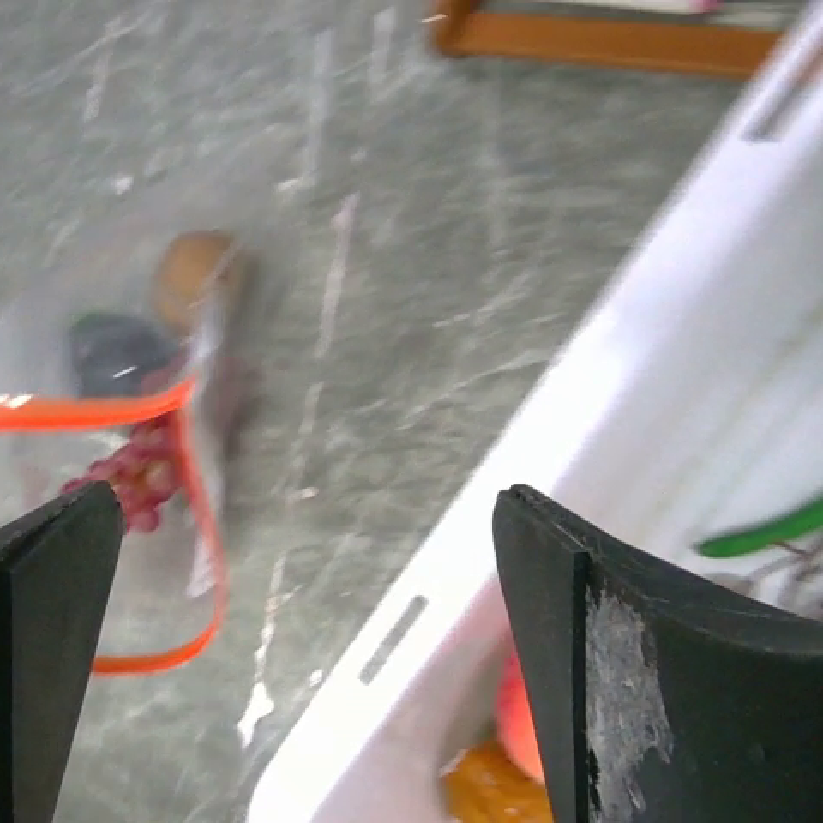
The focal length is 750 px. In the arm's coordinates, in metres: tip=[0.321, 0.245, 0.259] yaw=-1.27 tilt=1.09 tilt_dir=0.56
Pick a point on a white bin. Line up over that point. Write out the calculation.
White bin: at (796, 338)
Where the gripper would land: (457, 513)
Gap right in the picture ≈ 0.114 m
Gap up in the picture ≈ 0.079 m
Picture right, in the arm's axes = (cos(yaw), sin(yaw)) = (cos(-1.27), sin(-1.27)) = (0.296, -0.955)
Picture up, in the arm's axes = (-sin(yaw), cos(yaw)) = (0.955, 0.296)
Move = gap right · picture right + gap up · picture up = 0.114 · (0.296, -0.955) + 0.079 · (0.955, 0.296) = (0.109, -0.085) m
Goal = tip + move = (0.321, 0.245) + (0.109, -0.085) = (0.430, 0.160) m
Length of the move = √(0.109² + (-0.085)²) = 0.138 m
Lined up before moving (within 0.02 m)? 0.138 ≥ 0.02, so no
